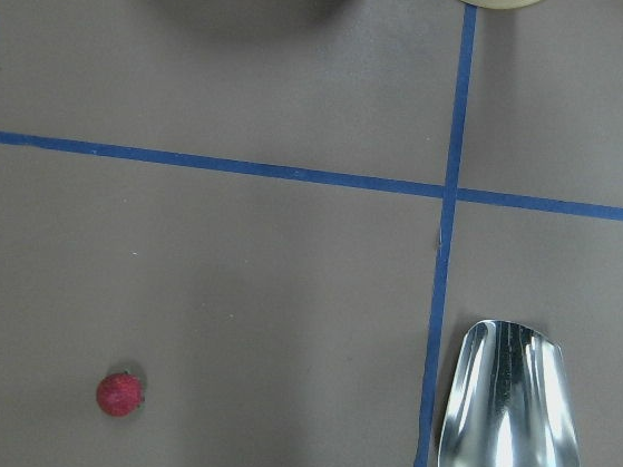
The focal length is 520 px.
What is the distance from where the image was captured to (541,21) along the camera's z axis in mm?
415

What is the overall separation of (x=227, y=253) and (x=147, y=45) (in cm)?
18.6

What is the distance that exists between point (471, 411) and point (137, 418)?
252mm

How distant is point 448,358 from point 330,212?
0.145m

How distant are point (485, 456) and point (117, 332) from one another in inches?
11.42

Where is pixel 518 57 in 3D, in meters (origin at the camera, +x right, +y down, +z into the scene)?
(0.169, -0.144, 0.413)

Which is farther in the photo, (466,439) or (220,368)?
(220,368)

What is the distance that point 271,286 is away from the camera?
0.406 m

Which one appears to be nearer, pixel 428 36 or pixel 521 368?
pixel 521 368

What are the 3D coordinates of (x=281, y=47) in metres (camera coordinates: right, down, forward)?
(-0.025, -0.154, 0.422)

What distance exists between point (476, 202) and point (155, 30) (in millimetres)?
298

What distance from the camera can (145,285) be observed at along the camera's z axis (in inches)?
16.14

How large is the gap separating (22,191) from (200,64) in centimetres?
17.6

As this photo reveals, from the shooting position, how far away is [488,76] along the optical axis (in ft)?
1.355

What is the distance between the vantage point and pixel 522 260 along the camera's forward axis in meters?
0.399

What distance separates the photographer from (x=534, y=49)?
413 mm

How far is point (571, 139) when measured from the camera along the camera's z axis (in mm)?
405

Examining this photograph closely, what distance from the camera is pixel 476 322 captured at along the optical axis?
0.396 metres

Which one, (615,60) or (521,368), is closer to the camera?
(521,368)

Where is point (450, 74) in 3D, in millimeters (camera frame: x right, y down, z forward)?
(114, -130, 414)

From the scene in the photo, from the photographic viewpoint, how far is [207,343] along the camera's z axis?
0.404 meters
